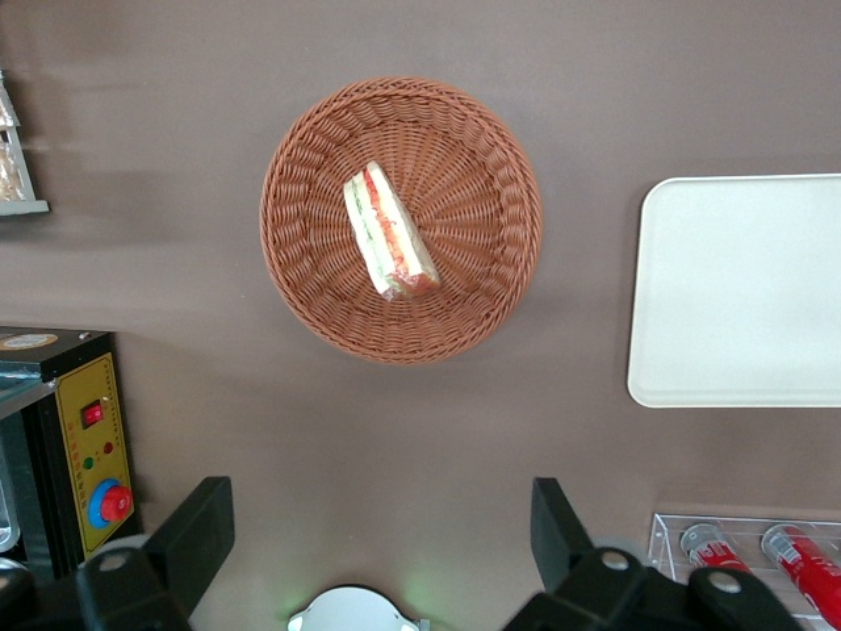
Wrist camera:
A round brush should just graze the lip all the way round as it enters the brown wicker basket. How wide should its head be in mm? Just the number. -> 275
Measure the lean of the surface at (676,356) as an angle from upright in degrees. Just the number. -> 90
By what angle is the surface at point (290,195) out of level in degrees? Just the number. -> 61
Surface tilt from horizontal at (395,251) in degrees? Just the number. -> 38
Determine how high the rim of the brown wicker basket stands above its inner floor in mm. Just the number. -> 45
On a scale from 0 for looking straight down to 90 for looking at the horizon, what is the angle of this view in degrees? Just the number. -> 15
